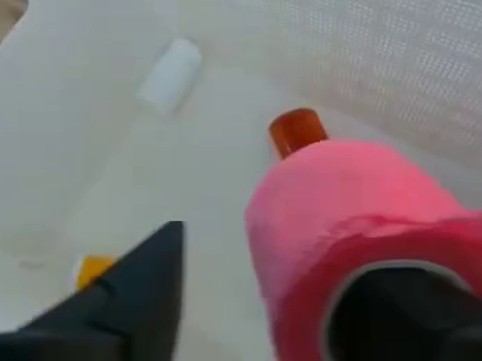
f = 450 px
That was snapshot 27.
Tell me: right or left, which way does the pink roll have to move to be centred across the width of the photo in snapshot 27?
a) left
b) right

a

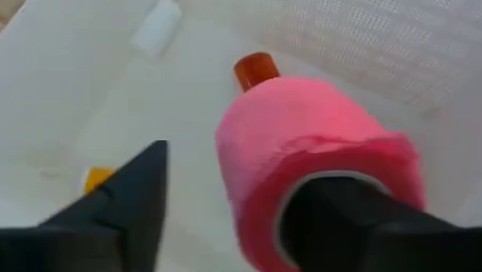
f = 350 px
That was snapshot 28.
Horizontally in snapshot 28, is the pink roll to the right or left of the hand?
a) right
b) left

a

